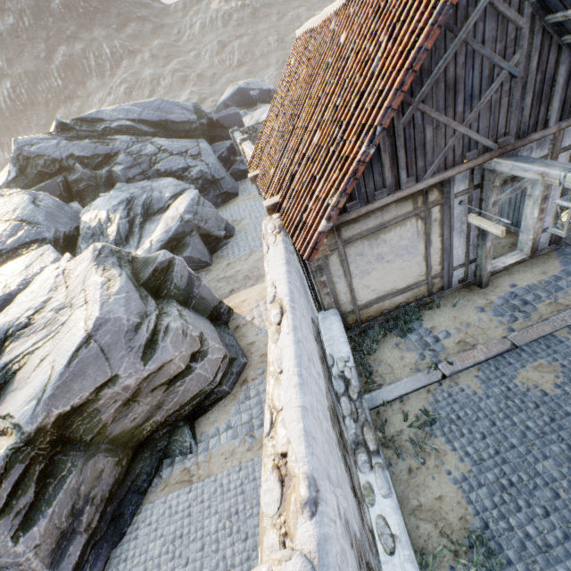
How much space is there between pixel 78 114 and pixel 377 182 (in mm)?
81927

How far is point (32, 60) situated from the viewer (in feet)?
212

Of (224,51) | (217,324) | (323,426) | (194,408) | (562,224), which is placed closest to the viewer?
(323,426)

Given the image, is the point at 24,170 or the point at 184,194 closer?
the point at 184,194

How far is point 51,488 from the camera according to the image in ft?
14.7

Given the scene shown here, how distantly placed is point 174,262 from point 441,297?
684 centimetres

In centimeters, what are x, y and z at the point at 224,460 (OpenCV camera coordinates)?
(-117, 336, 547)

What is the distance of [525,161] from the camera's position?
445 cm

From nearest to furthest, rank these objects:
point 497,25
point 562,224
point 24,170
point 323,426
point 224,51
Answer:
point 323,426, point 497,25, point 562,224, point 24,170, point 224,51

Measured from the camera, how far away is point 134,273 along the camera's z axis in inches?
280

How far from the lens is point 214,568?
14.0 ft

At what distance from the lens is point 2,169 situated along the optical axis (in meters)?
57.5

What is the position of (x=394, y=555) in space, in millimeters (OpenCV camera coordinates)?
(1181, 2917, 3086)

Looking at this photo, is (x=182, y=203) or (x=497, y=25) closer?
(x=497, y=25)

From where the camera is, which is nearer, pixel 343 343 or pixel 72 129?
pixel 343 343

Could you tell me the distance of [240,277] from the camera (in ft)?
34.7

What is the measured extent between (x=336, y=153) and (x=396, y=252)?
2469 mm

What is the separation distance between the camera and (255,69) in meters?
55.1

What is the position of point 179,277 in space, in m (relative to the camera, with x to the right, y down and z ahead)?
(-2.85, -0.23, 7.69)

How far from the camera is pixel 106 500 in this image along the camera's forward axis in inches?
199

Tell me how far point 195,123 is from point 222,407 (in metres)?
20.8

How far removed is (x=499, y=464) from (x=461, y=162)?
471cm

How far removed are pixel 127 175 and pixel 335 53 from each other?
15007 millimetres
